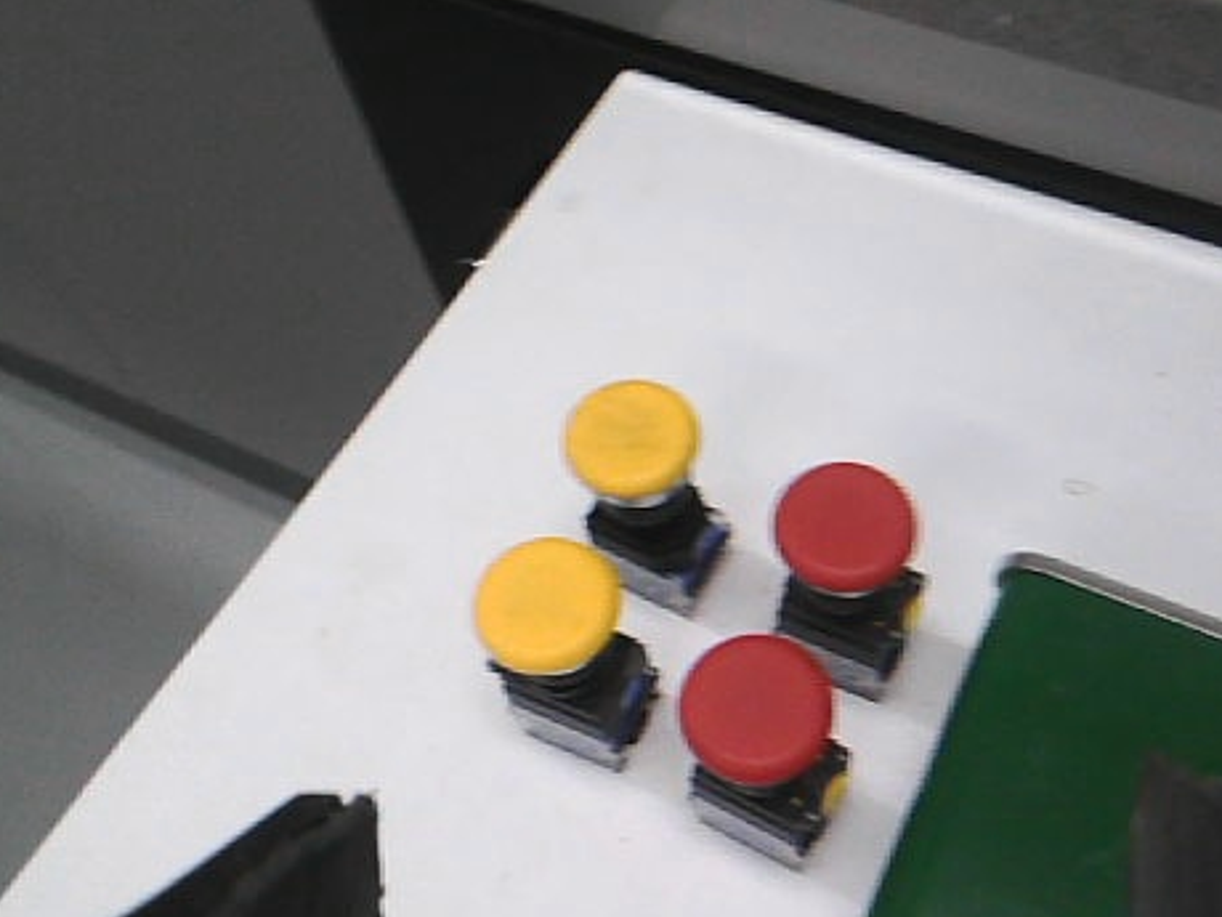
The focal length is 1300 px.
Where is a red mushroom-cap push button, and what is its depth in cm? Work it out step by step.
Position in the image: (766, 785)
Edges: (697, 761), (833, 741)
Apparent size = √((833 − 697)² + (761 − 741)²) = 137 px
Actual size ≈ 3.2 cm
Distance = focal length × actual size / apparent size = 1300 × 3.2 / 137 = 30.4 cm
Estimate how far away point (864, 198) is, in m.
0.486
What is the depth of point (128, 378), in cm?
124.5
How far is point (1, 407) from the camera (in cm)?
142.0
